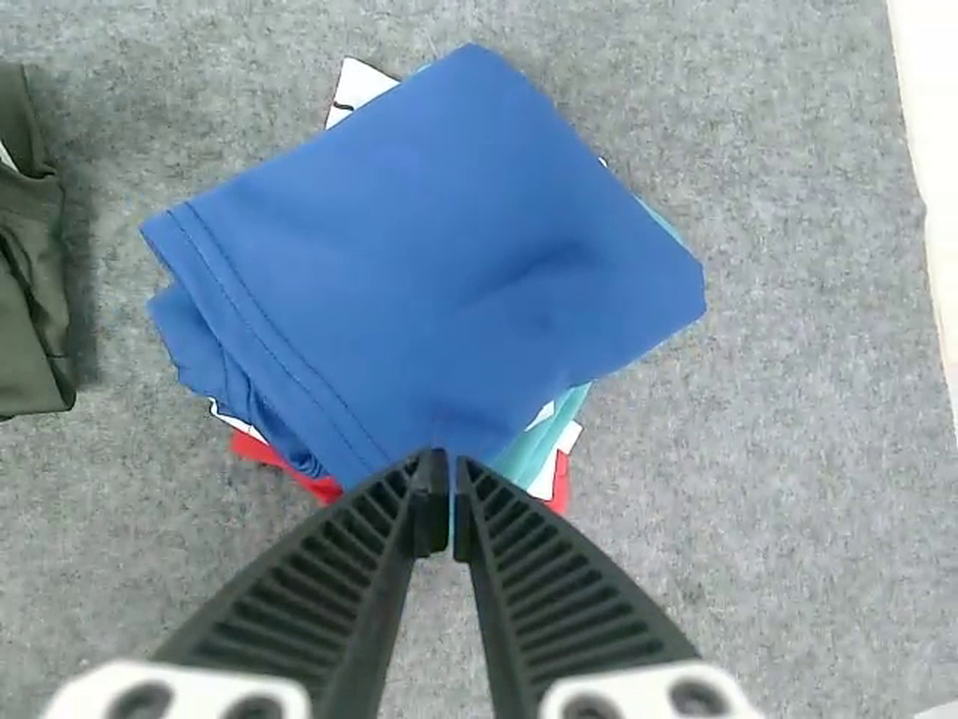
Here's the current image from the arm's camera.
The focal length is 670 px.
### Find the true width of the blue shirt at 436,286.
approx. 0.172 m

